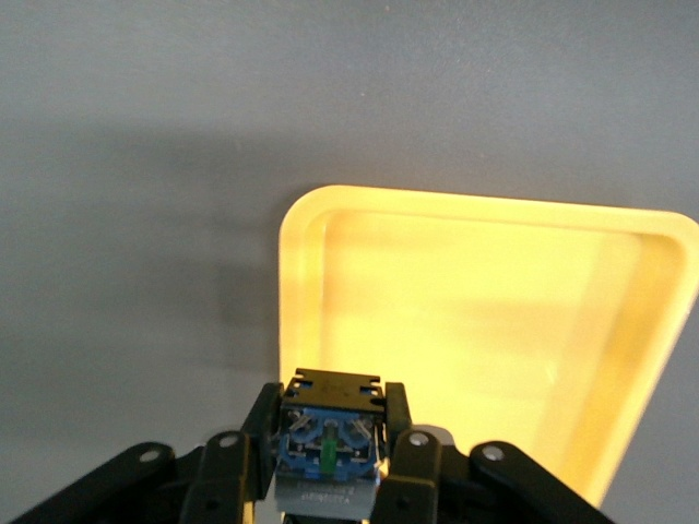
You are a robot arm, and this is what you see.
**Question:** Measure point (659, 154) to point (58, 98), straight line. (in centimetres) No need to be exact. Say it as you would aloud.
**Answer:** Thirty-eight centimetres.

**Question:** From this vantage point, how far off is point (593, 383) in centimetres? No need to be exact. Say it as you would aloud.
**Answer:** Thirty-three centimetres.

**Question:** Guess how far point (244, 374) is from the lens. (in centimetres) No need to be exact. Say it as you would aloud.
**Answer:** Thirty-five centimetres.

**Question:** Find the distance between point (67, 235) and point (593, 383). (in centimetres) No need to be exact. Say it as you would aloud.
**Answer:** Forty-two centimetres.

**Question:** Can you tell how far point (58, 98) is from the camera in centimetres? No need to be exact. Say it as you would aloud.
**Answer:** Twenty-six centimetres.

